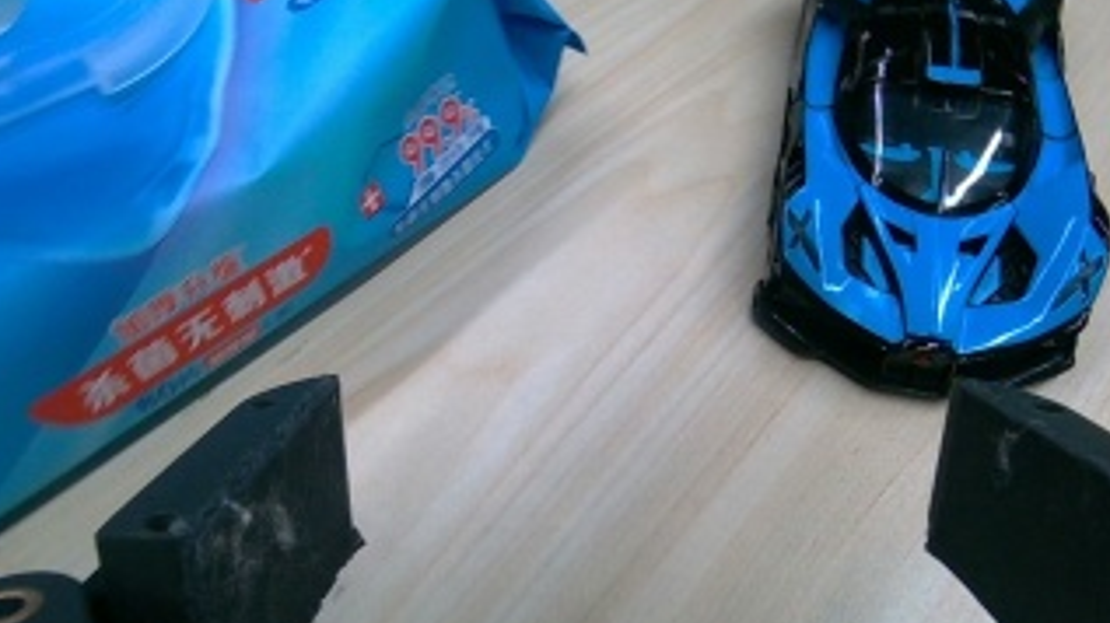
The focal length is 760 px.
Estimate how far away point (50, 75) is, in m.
0.14
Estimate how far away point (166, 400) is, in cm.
15.3
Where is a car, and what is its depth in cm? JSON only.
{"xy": [936, 260], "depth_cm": 15.4}
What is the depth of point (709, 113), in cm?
21.3
